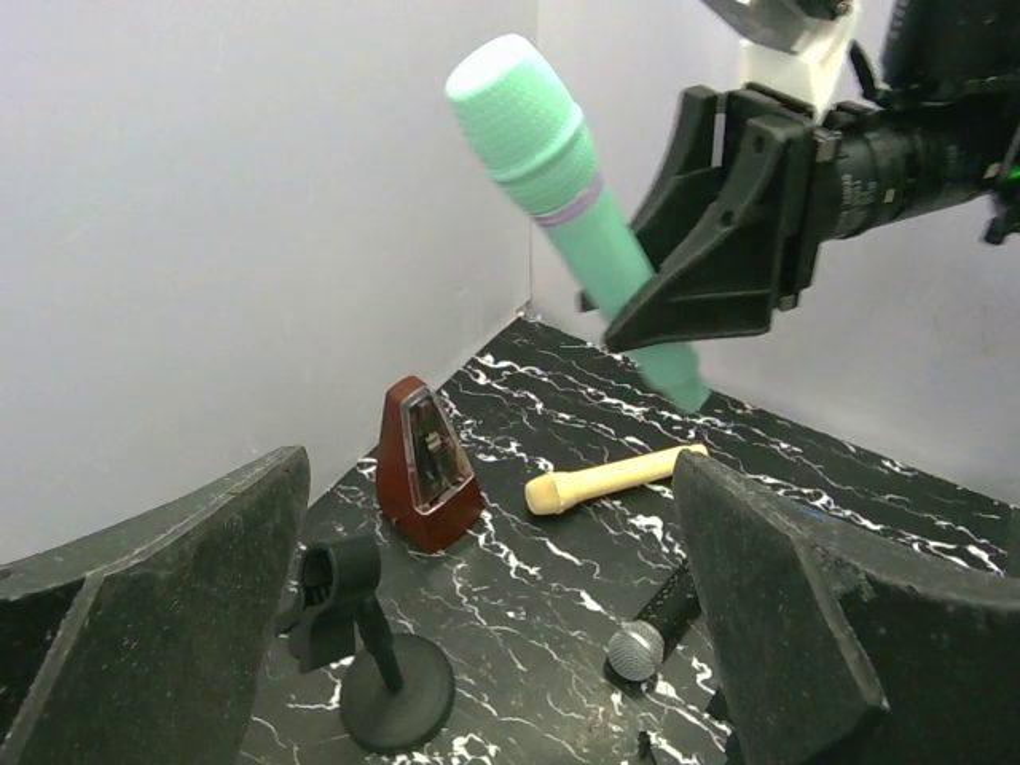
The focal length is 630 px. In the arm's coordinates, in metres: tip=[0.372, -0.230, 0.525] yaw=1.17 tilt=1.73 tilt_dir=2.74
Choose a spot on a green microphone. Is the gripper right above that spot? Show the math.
Green microphone: pixel (521, 123)
Spot straight below the gripper: below the picture
Offset right in the picture ≈ 0.011 m
Offset up in the picture ≈ 0.136 m
Picture right, in the arm's axes = (cos(yaw), sin(yaw)) = (cos(1.17), sin(1.17)) = (0.390, 0.921)
Picture up, in the arm's axes = (-sin(yaw), cos(yaw)) = (-0.921, 0.390)
Move = offset right × picture right + offset up × picture up = 0.011 × (0.390, 0.921) + 0.136 × (-0.921, 0.390) = (-0.121, 0.063) m
Target = tip + move = (0.372, -0.230) + (-0.121, 0.063) = (0.251, -0.167) m
Length of the move = √((-0.121)² + 0.063²) = 0.136 m
Lined up (within 0.02 m)? 0.136 ≥ 0.02, so no
